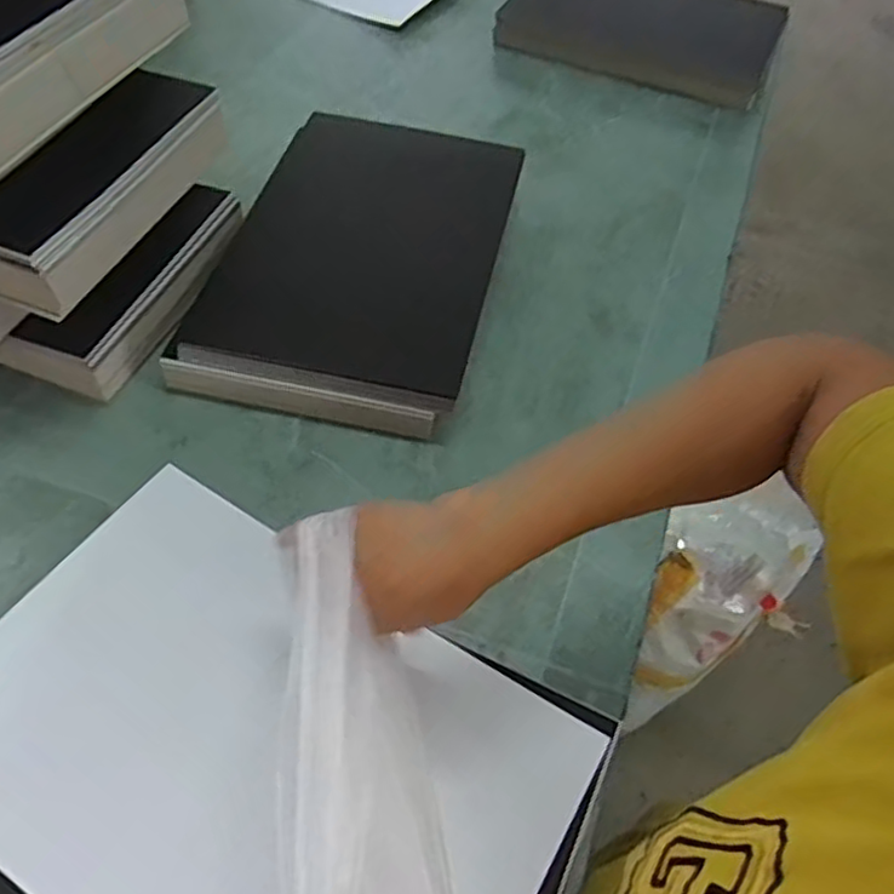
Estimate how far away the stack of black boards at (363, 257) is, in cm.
74.6
